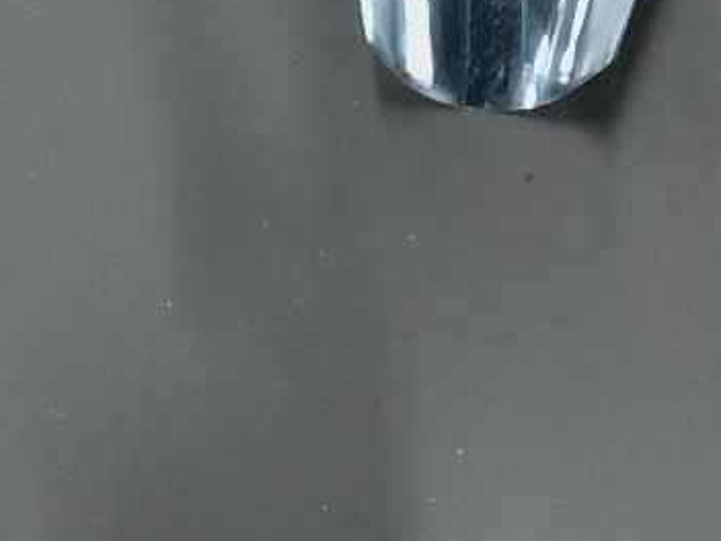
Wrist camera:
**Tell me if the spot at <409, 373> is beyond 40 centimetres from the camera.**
No

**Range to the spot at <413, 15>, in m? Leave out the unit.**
0.257

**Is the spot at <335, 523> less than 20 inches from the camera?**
Yes

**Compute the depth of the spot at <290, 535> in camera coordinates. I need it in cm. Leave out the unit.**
28.3

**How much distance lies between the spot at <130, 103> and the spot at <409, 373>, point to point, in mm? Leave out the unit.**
116

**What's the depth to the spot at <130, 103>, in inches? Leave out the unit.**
11.3

